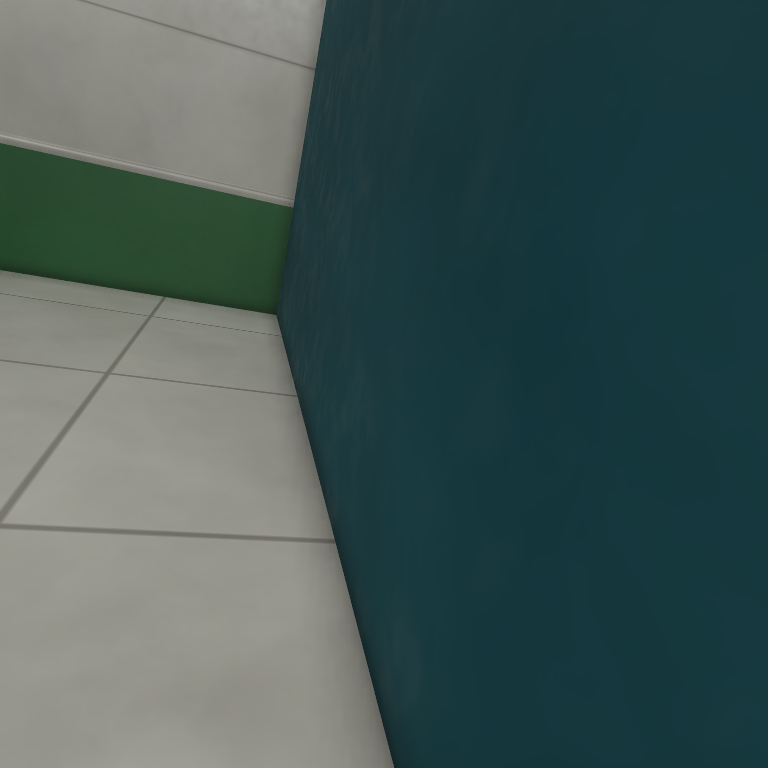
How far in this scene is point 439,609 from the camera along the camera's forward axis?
0.285 meters

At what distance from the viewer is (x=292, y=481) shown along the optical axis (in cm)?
61.2

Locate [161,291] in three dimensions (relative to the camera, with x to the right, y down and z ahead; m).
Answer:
(-0.561, -0.233, 1.379)

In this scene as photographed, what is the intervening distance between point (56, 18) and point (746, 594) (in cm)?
153.4

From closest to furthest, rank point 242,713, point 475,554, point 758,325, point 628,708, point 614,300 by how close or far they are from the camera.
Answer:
point 758,325 → point 628,708 → point 614,300 → point 475,554 → point 242,713

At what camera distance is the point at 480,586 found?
0.247m

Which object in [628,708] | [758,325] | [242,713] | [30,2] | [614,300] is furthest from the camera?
[30,2]

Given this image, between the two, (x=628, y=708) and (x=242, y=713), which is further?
(x=242, y=713)

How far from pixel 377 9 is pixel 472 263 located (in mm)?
527

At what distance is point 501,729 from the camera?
0.713 ft

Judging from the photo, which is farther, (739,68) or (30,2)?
(30,2)

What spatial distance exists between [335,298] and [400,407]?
0.323 meters

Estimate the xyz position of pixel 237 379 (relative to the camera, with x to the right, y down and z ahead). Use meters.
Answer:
(-0.241, -0.007, 0.901)

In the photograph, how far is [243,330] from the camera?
122.7cm

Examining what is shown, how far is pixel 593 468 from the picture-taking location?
18.5 centimetres

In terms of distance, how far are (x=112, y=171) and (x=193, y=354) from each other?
60.2 centimetres

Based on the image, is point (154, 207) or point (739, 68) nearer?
point (739, 68)

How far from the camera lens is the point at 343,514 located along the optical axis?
501 mm

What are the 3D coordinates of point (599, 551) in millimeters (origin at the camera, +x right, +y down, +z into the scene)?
(70, 54, 177)

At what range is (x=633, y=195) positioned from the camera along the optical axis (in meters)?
0.184

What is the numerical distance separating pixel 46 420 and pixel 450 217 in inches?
20.98

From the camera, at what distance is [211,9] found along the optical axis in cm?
121.9

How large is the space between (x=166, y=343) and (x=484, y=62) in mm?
834
